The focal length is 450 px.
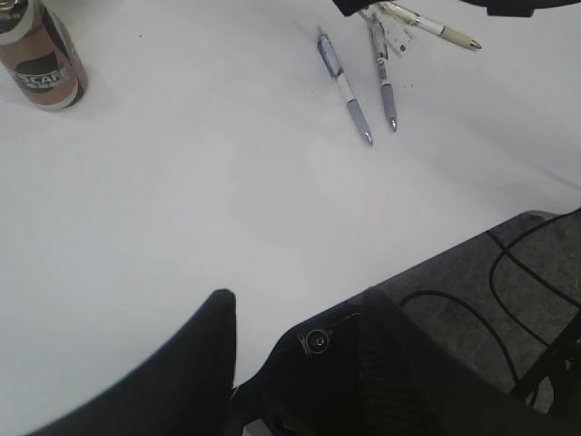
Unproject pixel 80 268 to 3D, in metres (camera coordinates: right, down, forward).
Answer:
(-0.185, 0.057, 0.395)

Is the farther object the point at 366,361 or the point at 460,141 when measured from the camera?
the point at 460,141

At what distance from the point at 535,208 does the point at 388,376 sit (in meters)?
0.498

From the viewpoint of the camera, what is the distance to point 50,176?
40.9cm

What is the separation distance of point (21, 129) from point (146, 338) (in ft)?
0.733

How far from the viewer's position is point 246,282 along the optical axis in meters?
0.423

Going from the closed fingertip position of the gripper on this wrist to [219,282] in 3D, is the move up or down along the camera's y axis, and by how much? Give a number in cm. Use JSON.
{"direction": "down", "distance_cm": 4.2}

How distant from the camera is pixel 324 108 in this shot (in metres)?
0.487

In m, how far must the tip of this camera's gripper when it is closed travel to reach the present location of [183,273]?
0.311

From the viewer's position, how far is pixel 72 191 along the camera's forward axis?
41.0 cm

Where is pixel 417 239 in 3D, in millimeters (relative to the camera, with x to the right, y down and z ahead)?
(134, 38, 475)

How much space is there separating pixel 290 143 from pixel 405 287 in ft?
2.919

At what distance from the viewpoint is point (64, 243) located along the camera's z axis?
1.303ft

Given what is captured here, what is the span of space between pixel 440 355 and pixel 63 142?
1.381ft

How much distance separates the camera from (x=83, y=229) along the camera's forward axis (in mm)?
403

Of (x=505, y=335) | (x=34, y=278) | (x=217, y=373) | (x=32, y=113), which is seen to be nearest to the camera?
(x=217, y=373)

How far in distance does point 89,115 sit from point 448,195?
381 mm

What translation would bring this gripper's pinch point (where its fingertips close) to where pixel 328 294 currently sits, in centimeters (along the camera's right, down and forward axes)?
(3.4, 5.8, 31.6)

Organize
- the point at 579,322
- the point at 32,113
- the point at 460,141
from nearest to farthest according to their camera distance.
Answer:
the point at 32,113, the point at 460,141, the point at 579,322

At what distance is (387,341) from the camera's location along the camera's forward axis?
9.1 cm

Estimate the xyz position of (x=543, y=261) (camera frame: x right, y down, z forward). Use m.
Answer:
(0.756, 0.174, 1.350)

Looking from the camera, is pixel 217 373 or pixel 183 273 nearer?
pixel 217 373

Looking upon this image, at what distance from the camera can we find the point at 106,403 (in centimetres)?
6.9

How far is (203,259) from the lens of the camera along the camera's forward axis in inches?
16.51

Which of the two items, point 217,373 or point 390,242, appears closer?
point 217,373

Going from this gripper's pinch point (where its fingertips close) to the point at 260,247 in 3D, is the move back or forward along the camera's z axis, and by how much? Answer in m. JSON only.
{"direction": "forward", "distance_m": 0.313}

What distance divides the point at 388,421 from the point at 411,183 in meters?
0.415
